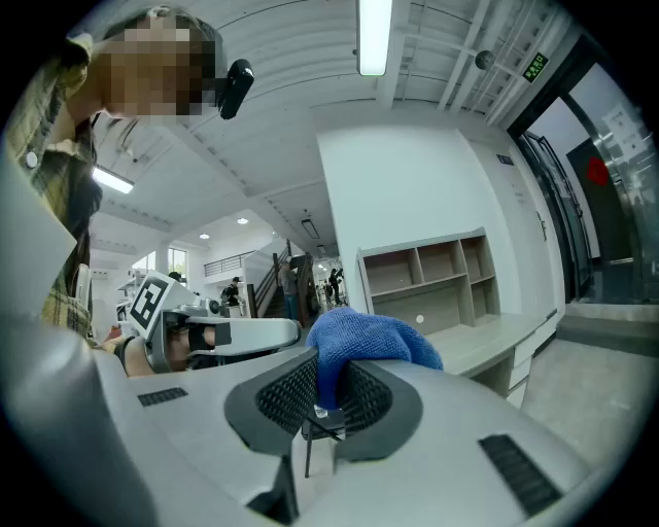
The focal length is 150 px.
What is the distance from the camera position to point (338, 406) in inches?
3.50

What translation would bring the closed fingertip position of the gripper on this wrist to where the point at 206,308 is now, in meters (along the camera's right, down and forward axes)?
(-0.140, -0.002, 0.048)

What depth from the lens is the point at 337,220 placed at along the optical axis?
999mm

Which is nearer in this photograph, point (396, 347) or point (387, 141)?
point (396, 347)

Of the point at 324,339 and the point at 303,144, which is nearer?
the point at 324,339

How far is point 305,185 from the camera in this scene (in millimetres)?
2435

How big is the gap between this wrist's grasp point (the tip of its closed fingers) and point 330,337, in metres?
0.016

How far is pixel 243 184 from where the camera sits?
207.7 cm

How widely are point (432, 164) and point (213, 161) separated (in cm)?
232.3

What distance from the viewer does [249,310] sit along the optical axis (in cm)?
373.6

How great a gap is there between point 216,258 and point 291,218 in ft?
9.078

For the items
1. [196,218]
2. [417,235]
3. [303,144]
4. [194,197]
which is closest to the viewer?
[417,235]

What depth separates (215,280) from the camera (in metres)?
4.072

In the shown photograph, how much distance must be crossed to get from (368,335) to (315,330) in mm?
37

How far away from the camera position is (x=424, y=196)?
0.960 m

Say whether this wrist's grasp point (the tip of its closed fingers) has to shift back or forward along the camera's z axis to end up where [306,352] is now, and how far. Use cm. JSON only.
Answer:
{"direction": "back", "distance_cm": 1.8}

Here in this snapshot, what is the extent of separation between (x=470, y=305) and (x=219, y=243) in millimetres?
5507

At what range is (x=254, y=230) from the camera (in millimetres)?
4188

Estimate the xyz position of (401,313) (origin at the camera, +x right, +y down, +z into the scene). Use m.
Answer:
(0.445, 0.295, 0.892)

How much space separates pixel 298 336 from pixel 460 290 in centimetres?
110.7

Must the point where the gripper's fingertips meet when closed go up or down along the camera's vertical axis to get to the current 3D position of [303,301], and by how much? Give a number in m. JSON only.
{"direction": "down", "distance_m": 0.834}

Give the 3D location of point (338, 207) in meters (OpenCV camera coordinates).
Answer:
(0.061, -0.397, 1.010)

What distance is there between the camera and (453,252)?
837 mm

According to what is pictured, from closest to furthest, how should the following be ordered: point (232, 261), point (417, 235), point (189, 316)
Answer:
1. point (189, 316)
2. point (417, 235)
3. point (232, 261)

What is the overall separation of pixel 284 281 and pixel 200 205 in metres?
2.372

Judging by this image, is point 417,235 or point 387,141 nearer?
point 417,235

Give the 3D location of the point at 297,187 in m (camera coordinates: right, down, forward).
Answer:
(-0.547, -1.333, 2.450)
